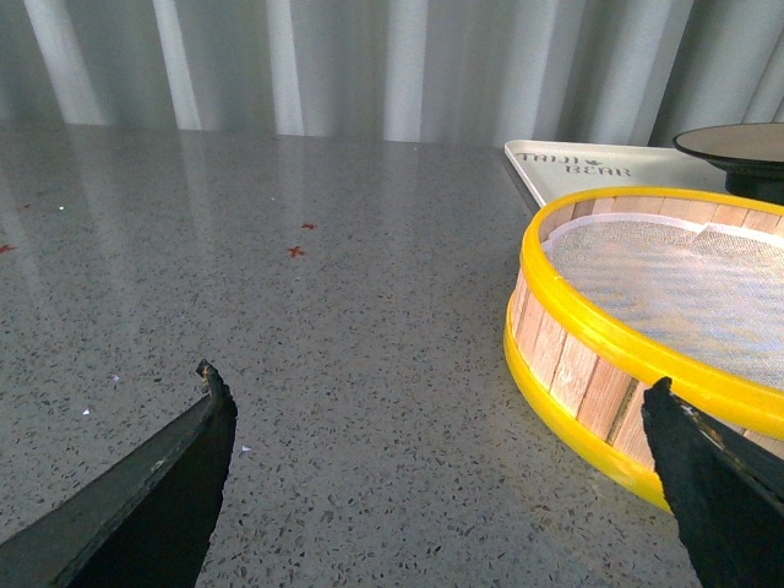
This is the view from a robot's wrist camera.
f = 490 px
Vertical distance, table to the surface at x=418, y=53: 114 mm.
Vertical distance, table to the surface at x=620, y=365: 53 mm.
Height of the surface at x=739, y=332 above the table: 27 mm.
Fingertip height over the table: 100 mm.
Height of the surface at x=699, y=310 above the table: 27 mm.
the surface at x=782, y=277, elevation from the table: 30 mm.
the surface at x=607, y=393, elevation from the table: 37 mm.
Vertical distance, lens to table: 172 mm.
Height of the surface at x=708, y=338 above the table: 27 mm.
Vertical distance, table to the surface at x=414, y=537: 0 mm.
